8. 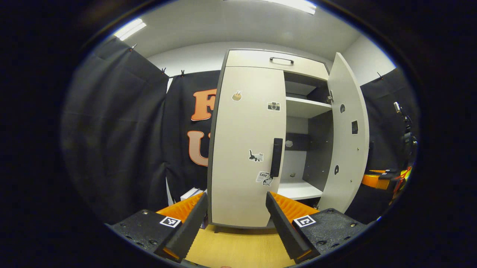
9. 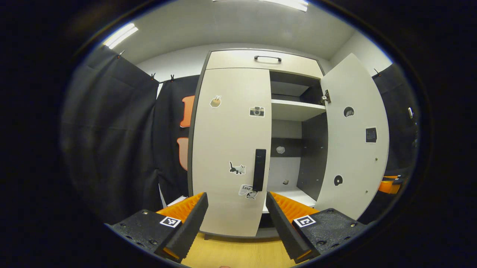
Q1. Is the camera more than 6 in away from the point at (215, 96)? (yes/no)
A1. yes

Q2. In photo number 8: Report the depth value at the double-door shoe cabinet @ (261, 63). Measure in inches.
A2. 17.0 in

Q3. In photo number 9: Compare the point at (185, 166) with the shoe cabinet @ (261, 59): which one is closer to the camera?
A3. the shoe cabinet @ (261, 59)

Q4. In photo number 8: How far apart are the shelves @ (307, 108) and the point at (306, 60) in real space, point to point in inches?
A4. 12.0 in

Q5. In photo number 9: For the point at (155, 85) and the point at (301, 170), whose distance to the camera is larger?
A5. the point at (155, 85)

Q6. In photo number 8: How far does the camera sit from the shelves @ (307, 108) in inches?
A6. 18.8 in

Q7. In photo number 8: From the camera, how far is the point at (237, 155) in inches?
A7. 16.0 in

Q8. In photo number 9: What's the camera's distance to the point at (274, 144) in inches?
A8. 26.1 in

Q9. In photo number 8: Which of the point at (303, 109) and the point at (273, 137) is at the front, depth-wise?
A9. the point at (273, 137)

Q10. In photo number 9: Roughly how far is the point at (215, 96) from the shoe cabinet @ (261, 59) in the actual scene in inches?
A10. 10.6 in

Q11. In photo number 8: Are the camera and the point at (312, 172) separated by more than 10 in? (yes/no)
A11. yes

